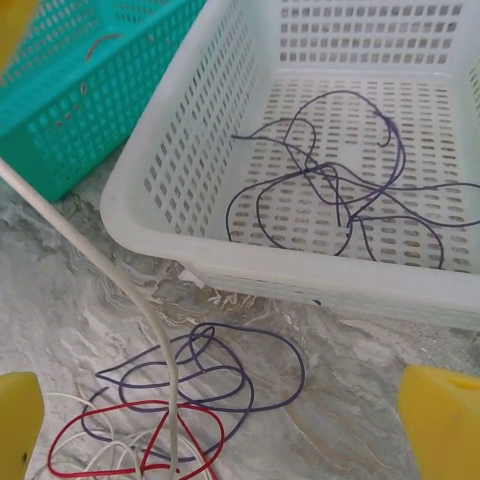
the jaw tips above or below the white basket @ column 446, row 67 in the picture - Below.
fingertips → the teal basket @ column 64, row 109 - 272 mm.
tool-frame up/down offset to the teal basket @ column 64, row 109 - Up 36 mm.
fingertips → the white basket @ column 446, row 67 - 418 mm.
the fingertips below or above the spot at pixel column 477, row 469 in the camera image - Above.
